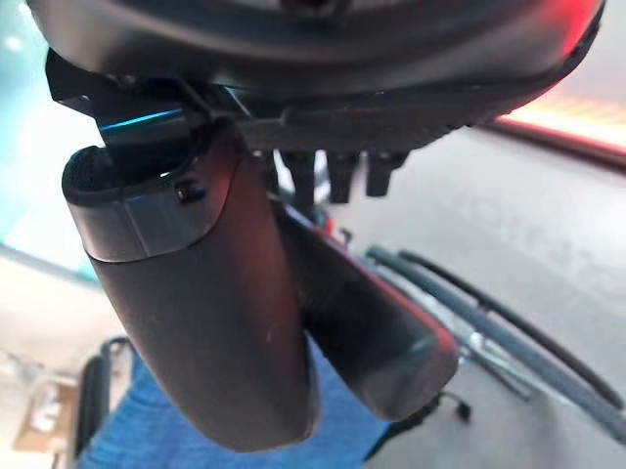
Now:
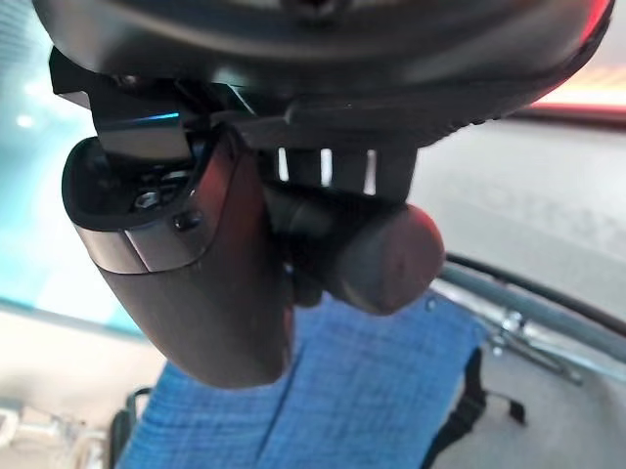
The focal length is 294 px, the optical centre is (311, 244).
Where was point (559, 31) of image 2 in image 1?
on the gripper
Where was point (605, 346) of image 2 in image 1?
[560, 375]
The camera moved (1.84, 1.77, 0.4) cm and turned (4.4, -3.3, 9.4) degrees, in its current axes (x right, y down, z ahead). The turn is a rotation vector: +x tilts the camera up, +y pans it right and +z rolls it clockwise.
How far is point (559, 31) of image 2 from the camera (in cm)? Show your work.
In image 1: it moves with the camera, so can't triangulate
Depth ≈ 4.4 cm
